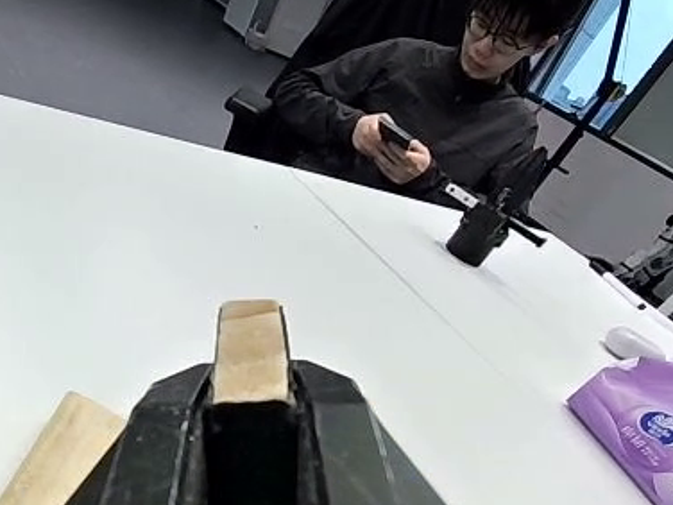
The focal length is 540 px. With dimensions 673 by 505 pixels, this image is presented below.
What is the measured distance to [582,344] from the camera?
61.7cm

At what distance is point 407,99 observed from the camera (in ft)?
4.273

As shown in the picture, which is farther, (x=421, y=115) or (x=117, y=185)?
(x=421, y=115)

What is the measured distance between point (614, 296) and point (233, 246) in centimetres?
73.2

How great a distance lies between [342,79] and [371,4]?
20.6 cm

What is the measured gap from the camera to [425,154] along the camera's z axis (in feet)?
3.758

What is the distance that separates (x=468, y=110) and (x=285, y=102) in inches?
15.68

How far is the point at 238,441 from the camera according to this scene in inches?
2.86

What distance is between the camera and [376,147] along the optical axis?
1161 millimetres

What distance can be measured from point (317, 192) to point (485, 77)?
813mm

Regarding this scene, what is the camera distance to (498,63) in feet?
4.076

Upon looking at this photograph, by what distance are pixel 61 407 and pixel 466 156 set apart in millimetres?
1210

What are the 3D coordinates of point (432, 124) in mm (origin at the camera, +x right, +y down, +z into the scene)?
(201, -270, 1297)

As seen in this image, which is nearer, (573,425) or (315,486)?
(315,486)

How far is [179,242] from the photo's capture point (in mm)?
357

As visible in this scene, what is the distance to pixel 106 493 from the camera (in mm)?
57

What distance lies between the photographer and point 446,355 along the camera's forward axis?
1.387 ft

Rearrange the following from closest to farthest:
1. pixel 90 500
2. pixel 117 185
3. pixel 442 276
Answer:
pixel 90 500, pixel 117 185, pixel 442 276

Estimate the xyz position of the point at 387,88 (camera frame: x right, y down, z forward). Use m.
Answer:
(0.105, -0.352, 1.310)

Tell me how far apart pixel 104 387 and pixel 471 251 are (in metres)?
0.509

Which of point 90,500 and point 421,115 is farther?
point 421,115

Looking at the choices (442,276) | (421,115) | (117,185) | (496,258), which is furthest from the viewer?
(421,115)

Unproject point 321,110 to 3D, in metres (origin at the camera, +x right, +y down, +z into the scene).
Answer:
(-0.039, -0.306, 1.274)
